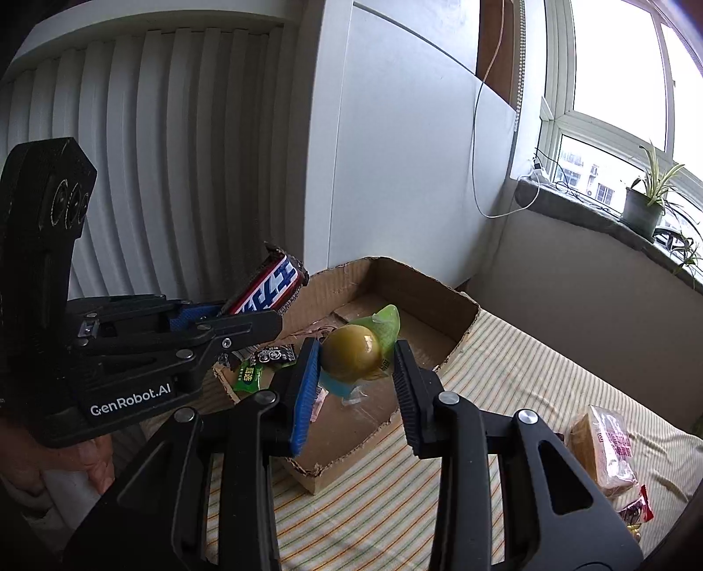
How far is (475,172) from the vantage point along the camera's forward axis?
1.637 ft

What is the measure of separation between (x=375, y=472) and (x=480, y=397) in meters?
0.139

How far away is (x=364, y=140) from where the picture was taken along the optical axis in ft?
0.909

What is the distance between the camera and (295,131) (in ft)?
0.770

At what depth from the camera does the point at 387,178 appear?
0.332m

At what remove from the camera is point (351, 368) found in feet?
0.349

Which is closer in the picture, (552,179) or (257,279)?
(257,279)

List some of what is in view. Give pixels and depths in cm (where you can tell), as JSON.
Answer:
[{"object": "cardboard box", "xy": [422, 307], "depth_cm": 33.8}, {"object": "bread packet", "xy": [606, 443]}]

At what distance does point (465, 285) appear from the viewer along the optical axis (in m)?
0.825

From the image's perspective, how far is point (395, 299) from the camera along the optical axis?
0.366 m

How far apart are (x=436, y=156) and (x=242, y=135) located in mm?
289

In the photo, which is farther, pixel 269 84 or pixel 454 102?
pixel 454 102

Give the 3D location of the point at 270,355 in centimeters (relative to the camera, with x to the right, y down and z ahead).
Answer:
(-8.0, 7.6, 24.9)

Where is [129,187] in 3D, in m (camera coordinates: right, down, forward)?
(-0.266, -0.107, 0.228)

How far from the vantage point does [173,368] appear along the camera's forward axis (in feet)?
0.241

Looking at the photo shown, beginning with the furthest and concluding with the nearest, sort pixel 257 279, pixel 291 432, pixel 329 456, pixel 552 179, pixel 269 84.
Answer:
1. pixel 552 179
2. pixel 269 84
3. pixel 329 456
4. pixel 257 279
5. pixel 291 432

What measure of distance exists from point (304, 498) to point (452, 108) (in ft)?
1.718

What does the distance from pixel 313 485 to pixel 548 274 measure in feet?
2.491
